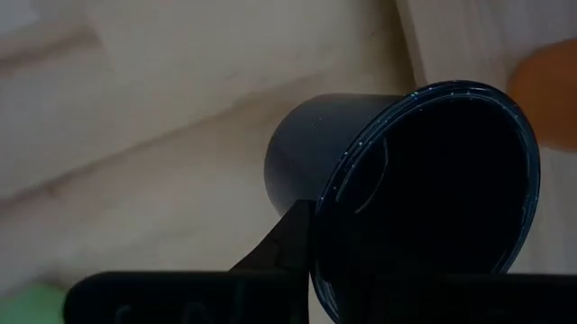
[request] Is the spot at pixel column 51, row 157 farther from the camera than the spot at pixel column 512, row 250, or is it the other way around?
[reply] spot at pixel column 51, row 157
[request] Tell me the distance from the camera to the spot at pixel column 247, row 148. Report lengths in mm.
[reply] 227
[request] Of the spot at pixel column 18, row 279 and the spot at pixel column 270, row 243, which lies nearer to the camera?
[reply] spot at pixel column 270, row 243
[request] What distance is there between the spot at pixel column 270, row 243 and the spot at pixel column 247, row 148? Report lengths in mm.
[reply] 163
